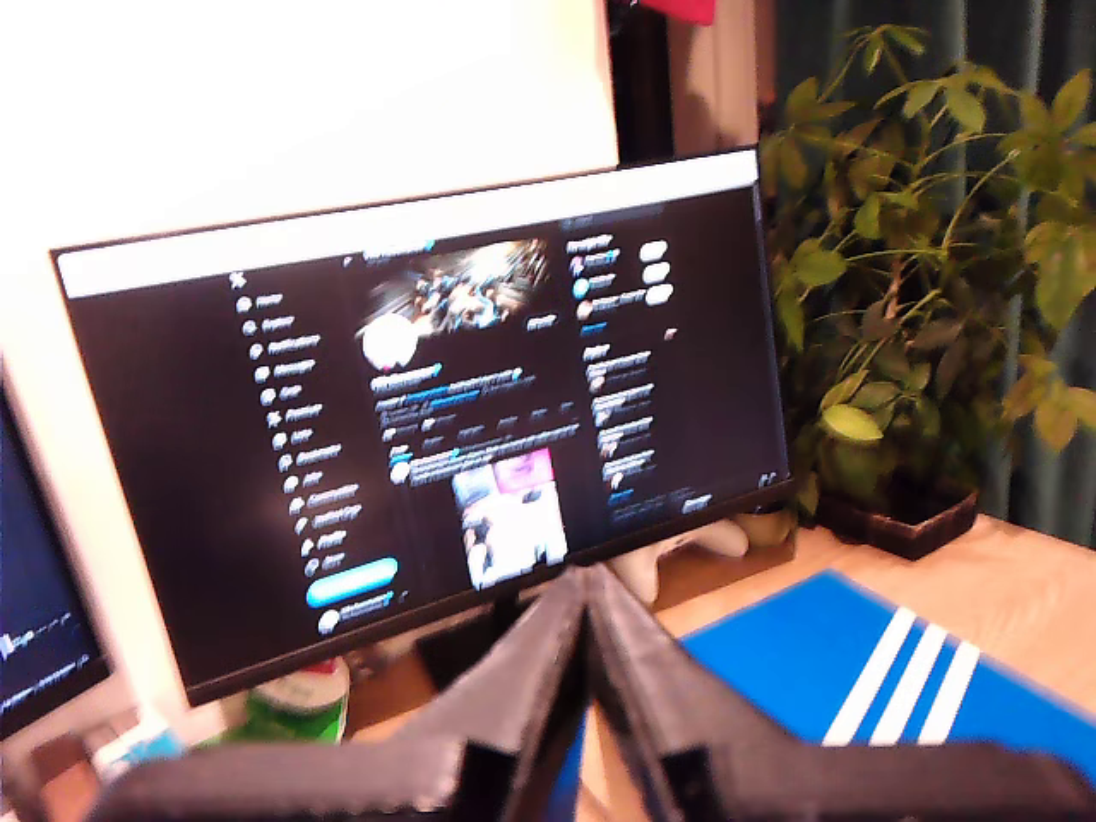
<question>In a horizontally flipped copy of this image, which side of the leafy plant would the dark monitor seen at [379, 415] be on, left or right?</question>
<answer>Right.</answer>
<question>Which side of the dark monitor, right or left as the camera sees it, would you poke so that it slides farther from the leafy plant?</question>
<answer>Right.</answer>
<question>A horizontal line sweeps down the photo from the top edge. Which of the leafy plant or the dark monitor does it touch first?</question>
<answer>The leafy plant.</answer>
